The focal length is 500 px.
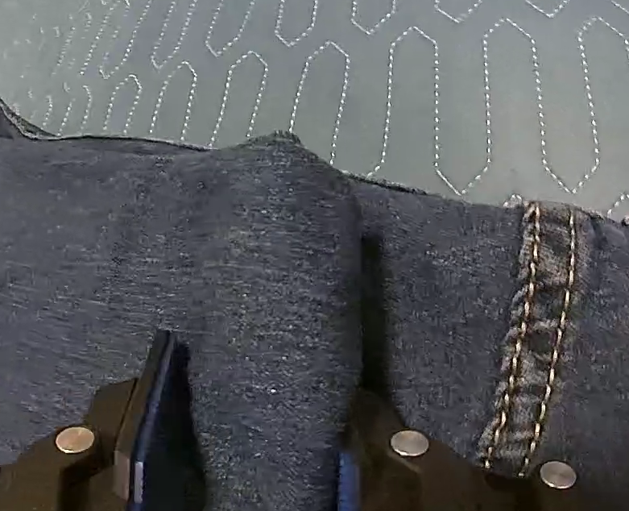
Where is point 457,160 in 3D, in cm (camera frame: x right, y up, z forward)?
(4.4, 2.8, 14.5)

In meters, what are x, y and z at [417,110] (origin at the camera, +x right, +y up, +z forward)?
(0.034, 0.046, 0.154)

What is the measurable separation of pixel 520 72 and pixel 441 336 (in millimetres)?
89

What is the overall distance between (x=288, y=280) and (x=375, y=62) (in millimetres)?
100

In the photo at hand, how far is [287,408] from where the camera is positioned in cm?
9.2

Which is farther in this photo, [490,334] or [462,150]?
[462,150]

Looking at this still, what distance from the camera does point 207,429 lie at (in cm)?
9.5

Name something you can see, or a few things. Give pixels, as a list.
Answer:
- pants (317,272)

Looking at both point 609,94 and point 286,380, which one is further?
point 609,94

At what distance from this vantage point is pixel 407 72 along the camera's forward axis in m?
0.16

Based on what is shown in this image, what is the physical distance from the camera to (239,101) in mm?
186

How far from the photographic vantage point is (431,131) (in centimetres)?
15.0

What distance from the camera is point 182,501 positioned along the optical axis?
8.9 centimetres

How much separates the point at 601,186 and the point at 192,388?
0.12 m

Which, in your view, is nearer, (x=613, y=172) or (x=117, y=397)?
(x=117, y=397)

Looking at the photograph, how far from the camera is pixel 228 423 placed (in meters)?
0.10

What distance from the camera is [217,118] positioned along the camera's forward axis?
7.43 inches
